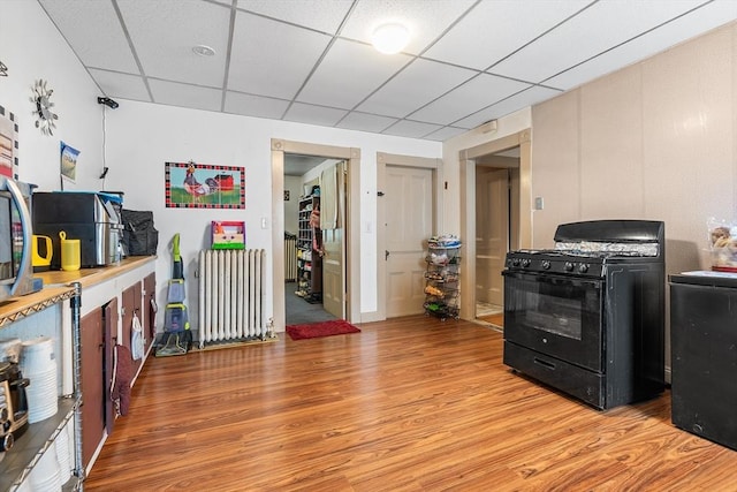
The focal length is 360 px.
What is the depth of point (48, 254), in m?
1.696
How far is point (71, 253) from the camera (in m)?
1.787
